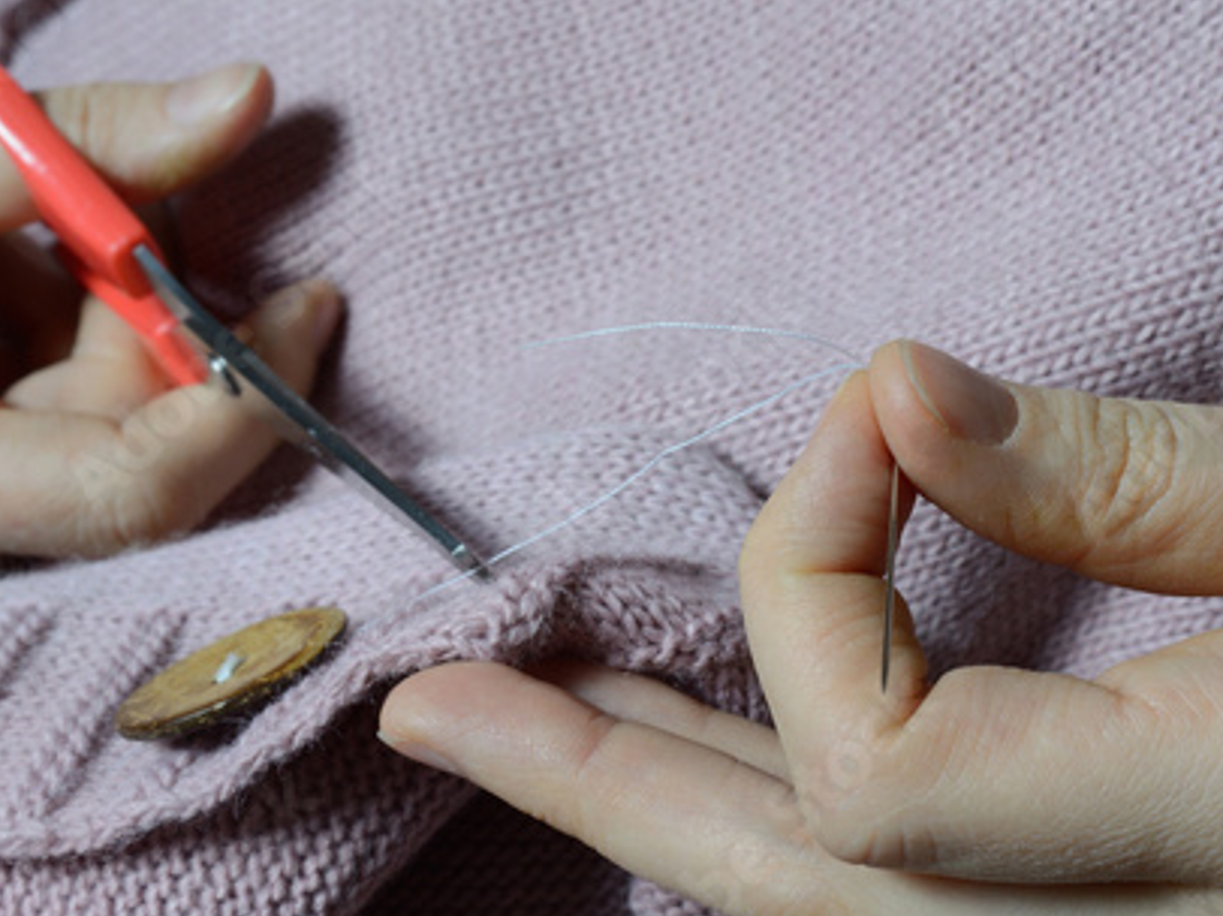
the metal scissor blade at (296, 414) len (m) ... 0.06
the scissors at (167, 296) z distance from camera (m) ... 0.27
